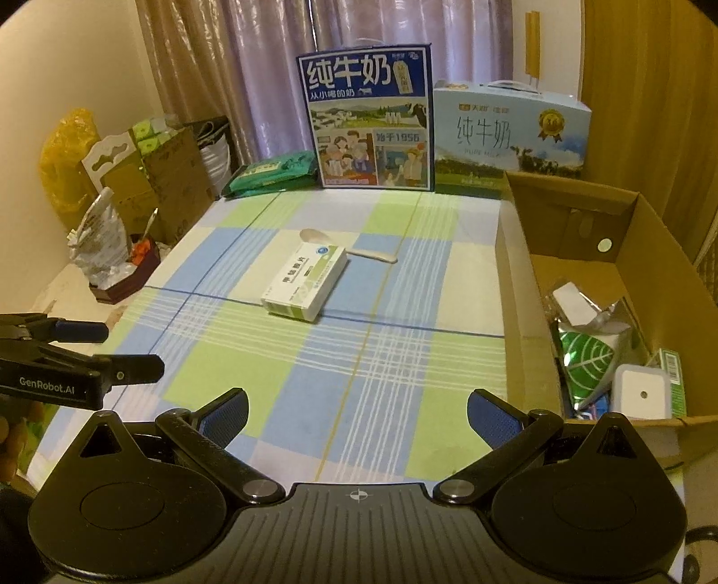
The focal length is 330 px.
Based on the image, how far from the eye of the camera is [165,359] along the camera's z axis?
390mm

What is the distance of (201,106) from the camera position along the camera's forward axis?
56.91 inches

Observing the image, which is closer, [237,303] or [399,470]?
[399,470]

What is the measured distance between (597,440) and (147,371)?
22.5cm

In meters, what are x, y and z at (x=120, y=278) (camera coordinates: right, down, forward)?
(-0.800, -0.110, 0.922)

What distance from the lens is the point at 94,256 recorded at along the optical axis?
92.5cm

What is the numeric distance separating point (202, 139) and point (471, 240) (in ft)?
4.511

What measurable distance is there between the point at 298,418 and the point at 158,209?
1109mm

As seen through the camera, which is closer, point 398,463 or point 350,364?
point 398,463

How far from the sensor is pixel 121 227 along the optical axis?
0.993 metres

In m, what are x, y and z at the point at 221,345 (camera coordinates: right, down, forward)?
(-0.172, 0.043, 0.397)

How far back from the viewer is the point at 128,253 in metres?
1.012

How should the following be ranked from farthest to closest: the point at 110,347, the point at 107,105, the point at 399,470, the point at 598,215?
1. the point at 107,105
2. the point at 110,347
3. the point at 598,215
4. the point at 399,470

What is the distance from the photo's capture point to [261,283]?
1.535 feet

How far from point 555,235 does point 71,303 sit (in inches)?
61.00

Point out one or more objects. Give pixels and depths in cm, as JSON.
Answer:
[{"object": "worktop", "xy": [359, 382], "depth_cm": 34.3}, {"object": "spoon", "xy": [350, 249], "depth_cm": 49.0}, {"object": "cardboard box", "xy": [628, 216], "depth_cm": 34.0}, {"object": "medicine box", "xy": [305, 288], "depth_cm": 41.3}]

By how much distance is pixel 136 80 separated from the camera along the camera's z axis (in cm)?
125.3

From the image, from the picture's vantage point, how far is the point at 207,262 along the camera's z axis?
1.718 feet
